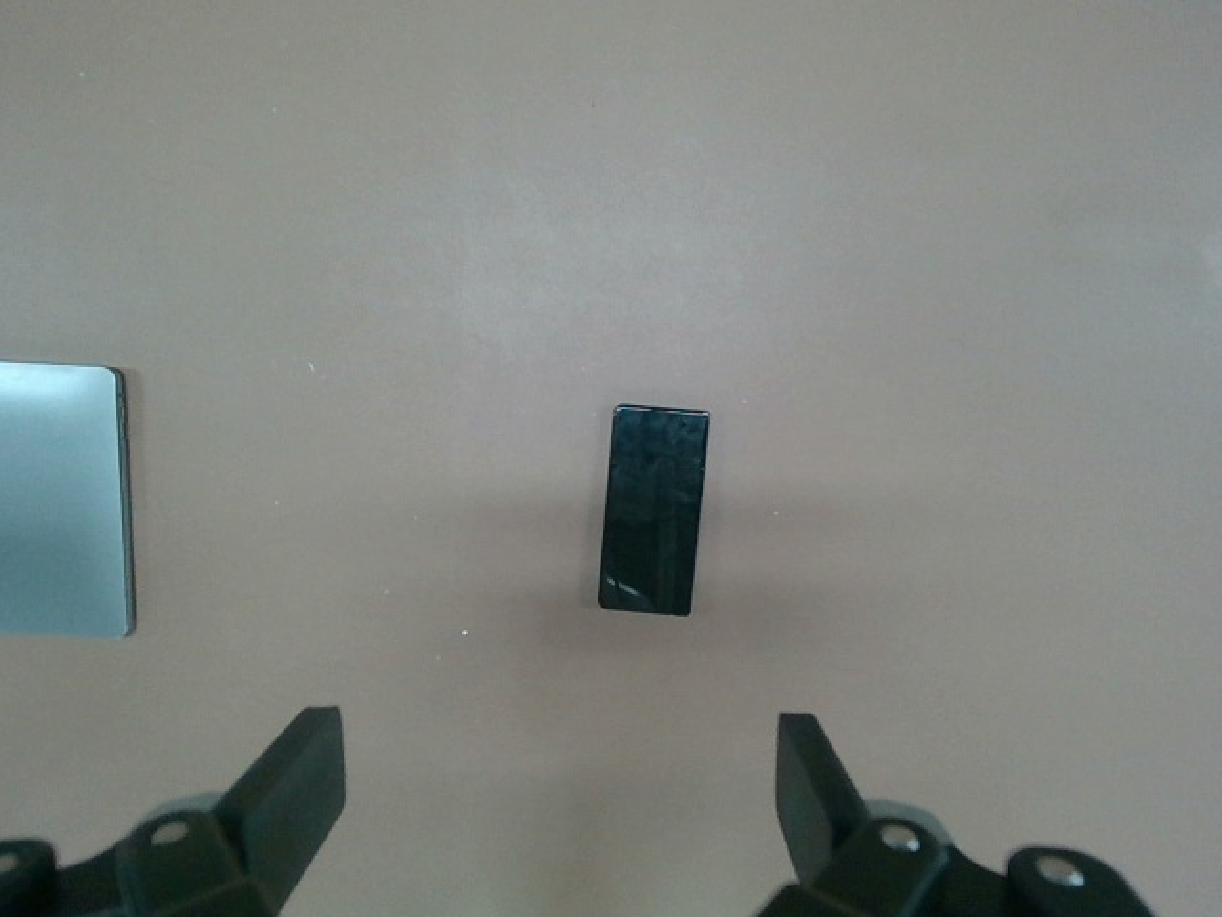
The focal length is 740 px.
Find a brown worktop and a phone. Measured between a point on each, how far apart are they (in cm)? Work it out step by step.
Brown worktop: pixel (858, 228), depth ≈ 53.7 cm
Phone: pixel (655, 511), depth ≈ 56.0 cm
Difference across the image ≈ 25.4 cm
Depth difference = 56.0 - 53.7 = 2.3 cm
Straight-line distance = √(difference across the image² + depth difference²) = √(25.4² + 2.3²) = 25.5 cm
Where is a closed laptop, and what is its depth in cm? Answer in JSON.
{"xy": [62, 497], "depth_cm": 56.0}
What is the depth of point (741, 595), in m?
0.573
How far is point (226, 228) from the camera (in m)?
0.542
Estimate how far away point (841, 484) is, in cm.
56.1
